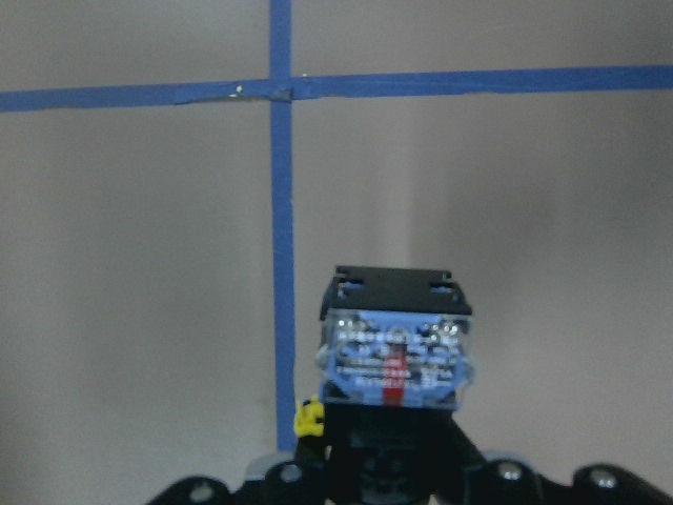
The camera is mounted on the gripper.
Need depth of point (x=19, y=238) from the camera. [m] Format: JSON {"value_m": 0.245}
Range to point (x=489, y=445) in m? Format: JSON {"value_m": 0.228}
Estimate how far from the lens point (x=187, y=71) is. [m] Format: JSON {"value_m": 0.228}
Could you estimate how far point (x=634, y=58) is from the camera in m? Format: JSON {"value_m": 0.206}
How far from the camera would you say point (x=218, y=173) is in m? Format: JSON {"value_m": 0.231}
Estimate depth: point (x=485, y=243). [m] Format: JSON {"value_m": 0.220}
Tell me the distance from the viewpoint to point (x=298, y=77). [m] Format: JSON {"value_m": 0.222}
